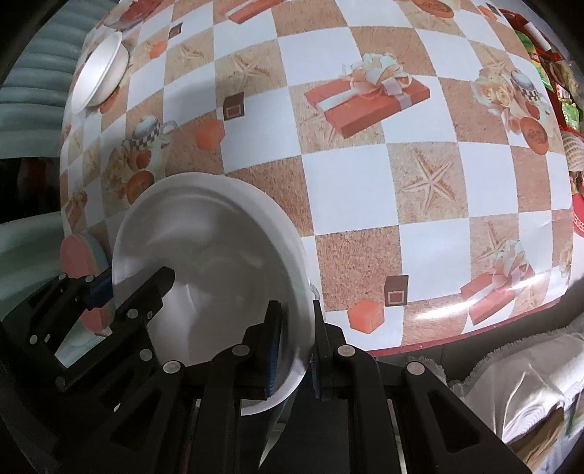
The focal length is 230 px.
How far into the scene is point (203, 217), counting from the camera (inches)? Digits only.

5.3

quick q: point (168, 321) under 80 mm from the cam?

nope

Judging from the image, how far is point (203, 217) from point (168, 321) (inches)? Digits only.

3.6

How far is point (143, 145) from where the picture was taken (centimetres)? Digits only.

17.4

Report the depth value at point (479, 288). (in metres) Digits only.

0.138

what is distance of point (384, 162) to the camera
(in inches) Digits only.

5.5

